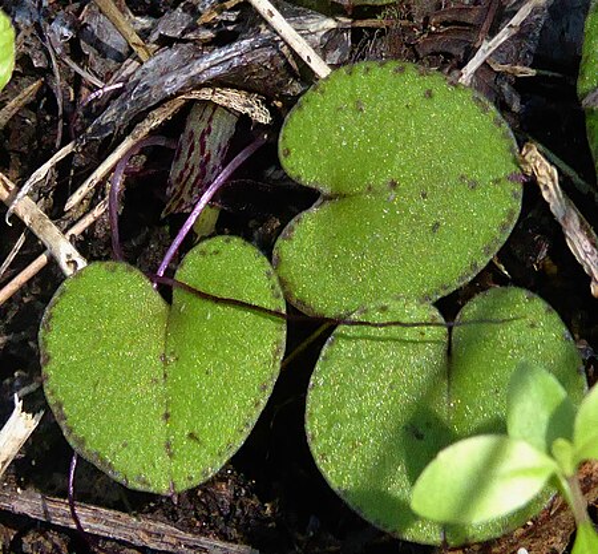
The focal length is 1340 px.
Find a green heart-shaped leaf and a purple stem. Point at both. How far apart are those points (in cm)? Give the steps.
Green heart-shaped leaf: at (425, 400), depth ≈ 12.4 cm
Purple stem: at (207, 199), depth ≈ 14.1 cm
Gap across the image ≈ 2.9 cm
Depth gap = 14.1 − 12.4 = 1.7 cm
Total distance = √(gap across the image² + depth gap²) = √(2.9² + 1.7²) = 3.4 cm
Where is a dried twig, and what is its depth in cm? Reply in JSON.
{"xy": [124, 148], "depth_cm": 14.3}
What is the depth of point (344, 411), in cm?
12.4
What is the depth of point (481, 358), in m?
0.124
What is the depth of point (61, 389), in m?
0.129
